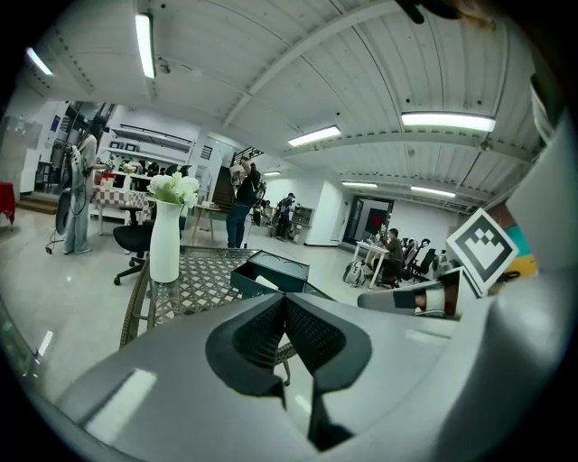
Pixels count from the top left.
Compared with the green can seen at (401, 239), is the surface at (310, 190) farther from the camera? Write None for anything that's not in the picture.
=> None
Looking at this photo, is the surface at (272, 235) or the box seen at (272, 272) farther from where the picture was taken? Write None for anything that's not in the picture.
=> the surface at (272, 235)
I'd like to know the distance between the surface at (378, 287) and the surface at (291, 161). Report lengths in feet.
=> 14.4 ft
